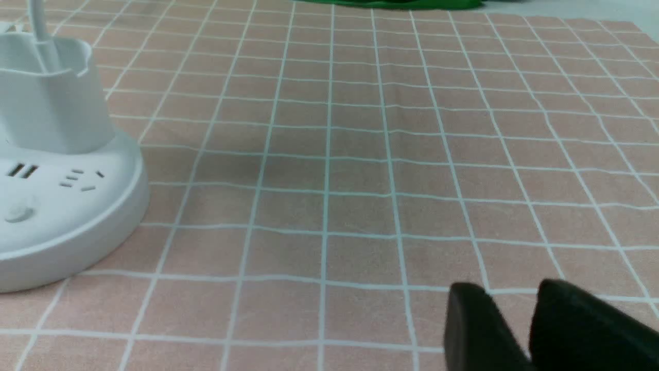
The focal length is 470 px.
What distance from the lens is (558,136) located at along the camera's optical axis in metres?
0.393

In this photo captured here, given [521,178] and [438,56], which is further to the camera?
[438,56]

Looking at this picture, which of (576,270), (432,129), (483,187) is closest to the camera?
(576,270)

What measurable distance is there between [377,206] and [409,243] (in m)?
0.036

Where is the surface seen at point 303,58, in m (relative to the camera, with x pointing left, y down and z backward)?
(0.026, -0.132, -0.464)

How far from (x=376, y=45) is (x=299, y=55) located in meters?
0.086

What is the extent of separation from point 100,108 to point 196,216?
0.283 feet

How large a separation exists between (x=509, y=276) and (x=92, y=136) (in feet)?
0.873

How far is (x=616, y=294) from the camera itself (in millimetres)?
277

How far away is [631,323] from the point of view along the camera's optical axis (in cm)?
9.6

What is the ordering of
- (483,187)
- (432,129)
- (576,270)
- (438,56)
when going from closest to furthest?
(576,270), (483,187), (432,129), (438,56)

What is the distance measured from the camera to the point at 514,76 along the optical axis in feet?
1.530

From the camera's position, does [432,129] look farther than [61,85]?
Yes

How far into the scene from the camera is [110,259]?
268 mm

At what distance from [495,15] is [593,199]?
12.67 inches

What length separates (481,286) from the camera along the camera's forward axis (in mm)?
275

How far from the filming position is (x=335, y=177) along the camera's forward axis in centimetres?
33.6

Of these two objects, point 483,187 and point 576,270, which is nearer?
point 576,270

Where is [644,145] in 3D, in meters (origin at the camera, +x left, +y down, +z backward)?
(-0.265, -0.039, -0.393)

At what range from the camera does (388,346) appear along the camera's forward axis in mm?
241

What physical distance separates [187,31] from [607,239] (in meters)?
0.427

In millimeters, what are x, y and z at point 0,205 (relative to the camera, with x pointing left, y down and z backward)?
(177, 8, -252)

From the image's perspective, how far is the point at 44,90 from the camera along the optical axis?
257mm
